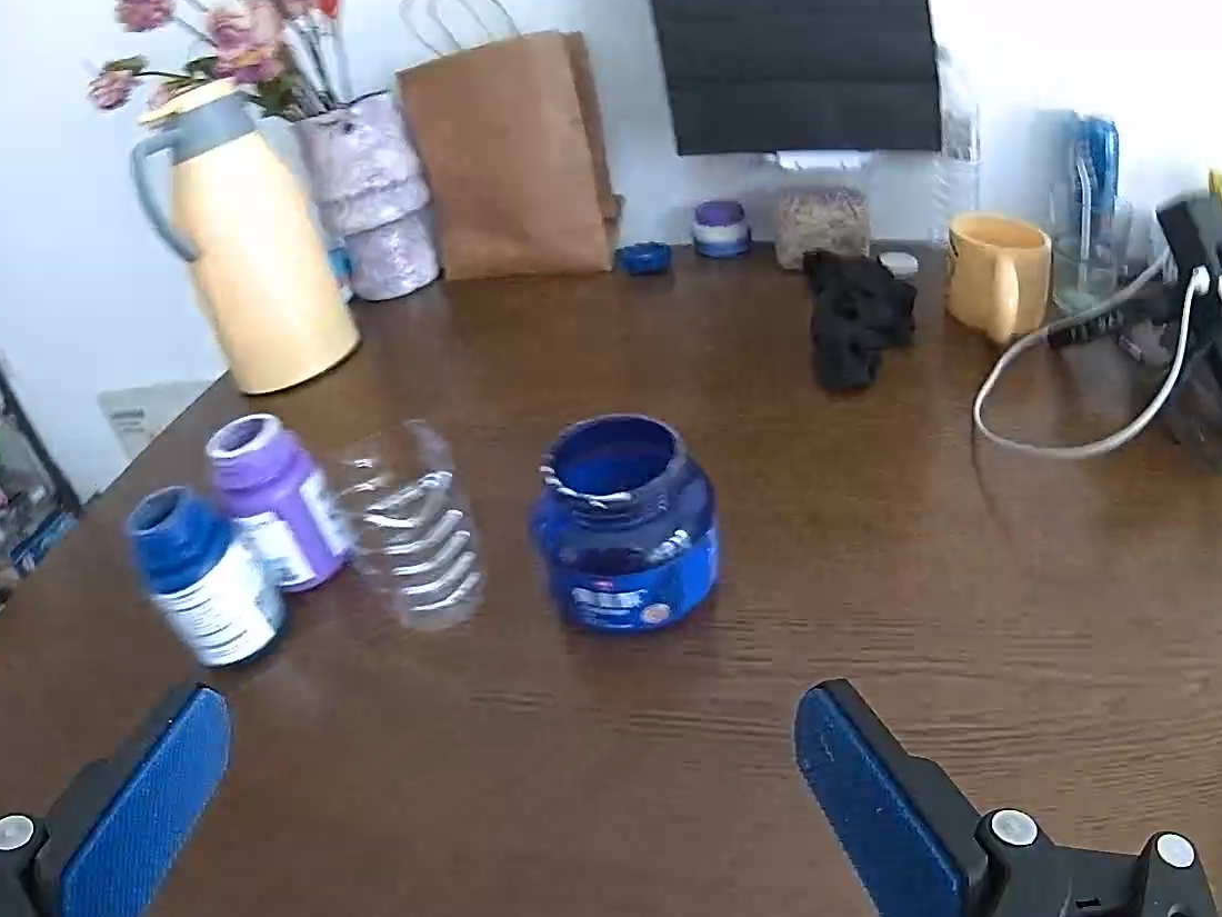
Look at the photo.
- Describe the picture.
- A brown wooden table against a pale wall holds several open containers, a pitcher, a vase of flowers, a paper bag and a mug, with two gripper fingers in the foreground.
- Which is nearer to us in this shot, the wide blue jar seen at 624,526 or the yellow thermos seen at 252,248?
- The wide blue jar.
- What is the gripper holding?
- The gripper is open and isn't holding anything.
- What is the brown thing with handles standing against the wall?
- It is a paper bag.
